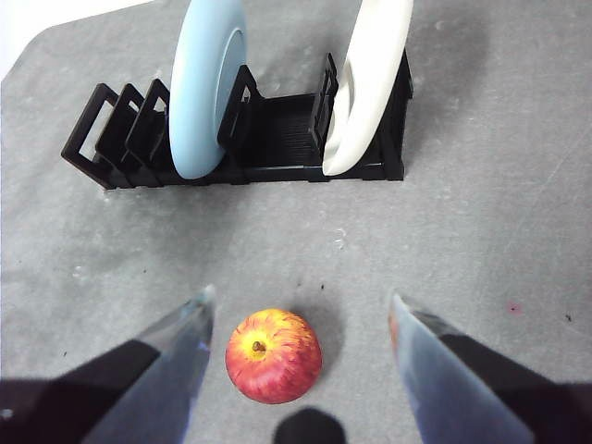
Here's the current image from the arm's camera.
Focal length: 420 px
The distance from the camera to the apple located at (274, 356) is 12.0 inches.
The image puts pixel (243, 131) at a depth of 18.8 inches.
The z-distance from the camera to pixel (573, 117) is 14.8 inches.
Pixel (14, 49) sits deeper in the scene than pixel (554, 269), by 20.9 inches.
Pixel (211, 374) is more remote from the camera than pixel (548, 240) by 2.0 inches.
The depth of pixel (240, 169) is 18.1 inches.
